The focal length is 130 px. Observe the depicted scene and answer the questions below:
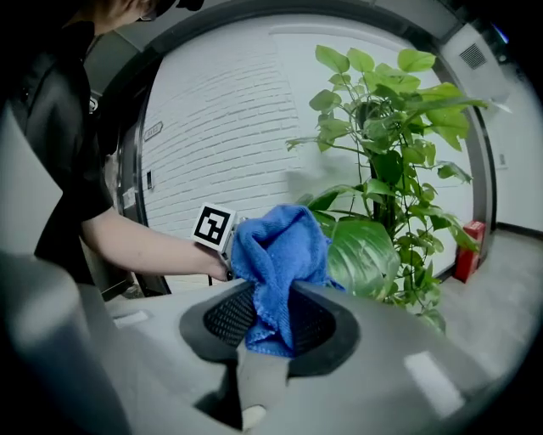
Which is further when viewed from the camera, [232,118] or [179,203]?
[179,203]

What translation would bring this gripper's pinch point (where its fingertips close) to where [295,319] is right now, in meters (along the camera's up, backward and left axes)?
(-0.026, 0.024, -0.025)

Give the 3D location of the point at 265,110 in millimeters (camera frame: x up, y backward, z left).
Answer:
(670, -662, 42)

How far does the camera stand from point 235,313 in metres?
0.074

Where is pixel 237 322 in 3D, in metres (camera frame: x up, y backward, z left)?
(-0.076, -0.075, 0.026)

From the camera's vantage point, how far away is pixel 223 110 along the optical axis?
68.5 centimetres

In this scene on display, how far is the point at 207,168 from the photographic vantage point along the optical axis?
29.55 inches

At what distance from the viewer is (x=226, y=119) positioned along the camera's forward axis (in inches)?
27.25

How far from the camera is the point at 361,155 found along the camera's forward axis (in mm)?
638

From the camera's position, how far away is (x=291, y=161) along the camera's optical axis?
0.692 metres

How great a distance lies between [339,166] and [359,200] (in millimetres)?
230

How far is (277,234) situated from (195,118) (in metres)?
1.104

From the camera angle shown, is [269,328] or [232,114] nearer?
[269,328]

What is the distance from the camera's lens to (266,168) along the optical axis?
71.3 centimetres

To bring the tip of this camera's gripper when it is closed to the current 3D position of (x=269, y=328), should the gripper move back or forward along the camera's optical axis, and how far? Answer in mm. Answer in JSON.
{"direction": "back", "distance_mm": 23}

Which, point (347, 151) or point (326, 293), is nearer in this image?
point (326, 293)

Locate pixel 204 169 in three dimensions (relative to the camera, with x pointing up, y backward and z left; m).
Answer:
(0.313, -0.753, 0.445)

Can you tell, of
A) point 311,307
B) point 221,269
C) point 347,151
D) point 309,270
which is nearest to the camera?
point 311,307

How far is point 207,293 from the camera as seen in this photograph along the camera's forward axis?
0.070m

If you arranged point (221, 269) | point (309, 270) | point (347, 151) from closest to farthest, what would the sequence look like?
point (309, 270)
point (221, 269)
point (347, 151)

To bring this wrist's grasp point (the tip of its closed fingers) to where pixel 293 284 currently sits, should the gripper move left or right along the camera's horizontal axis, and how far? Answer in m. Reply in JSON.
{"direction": "right", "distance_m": 0.023}

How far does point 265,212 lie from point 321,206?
1.589 feet

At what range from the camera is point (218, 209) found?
0.619ft

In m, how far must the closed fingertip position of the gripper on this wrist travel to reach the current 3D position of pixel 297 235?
0.047

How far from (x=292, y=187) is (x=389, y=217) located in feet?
1.629

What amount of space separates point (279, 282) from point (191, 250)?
0.181 metres

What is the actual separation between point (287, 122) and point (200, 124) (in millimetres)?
601
